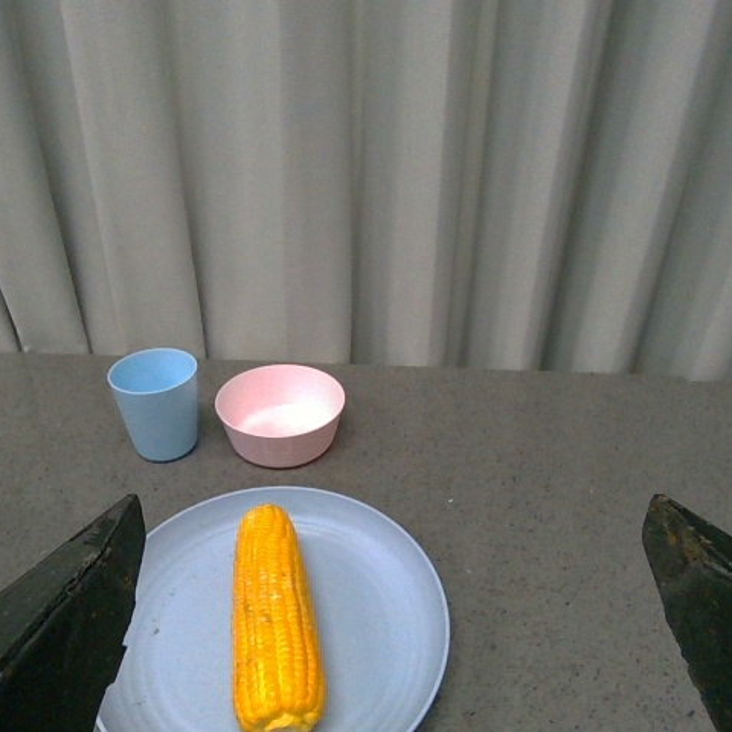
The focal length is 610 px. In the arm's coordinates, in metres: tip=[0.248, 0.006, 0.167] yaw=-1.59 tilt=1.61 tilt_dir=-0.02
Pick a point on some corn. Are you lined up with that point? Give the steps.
Corn: pixel (273, 618)
Going straight down, the gripper lands: below the picture
Offset right in the picture ~ -0.047 m
Offset up in the picture ~ 0.168 m
Picture right, in the arm's axes = (cos(yaw), sin(yaw)) = (cos(-1.59), sin(-1.59)) = (-0.019, -1.000)
Picture up, in the arm's axes = (-sin(yaw), cos(yaw)) = (1.000, -0.019)
Move = offset right * picture right + offset up * picture up = -0.047 * (-0.019, -1.000) + 0.168 * (1.000, -0.019) = (0.169, 0.044) m
Target = tip + move = (0.248, 0.006) + (0.169, 0.044) = (0.417, 0.050) m
Distance to move = sqrt(0.169**2 + 0.044**2) = 0.175 m
Lined up (within 0.02 m)? 0.175 >= 0.02, so no
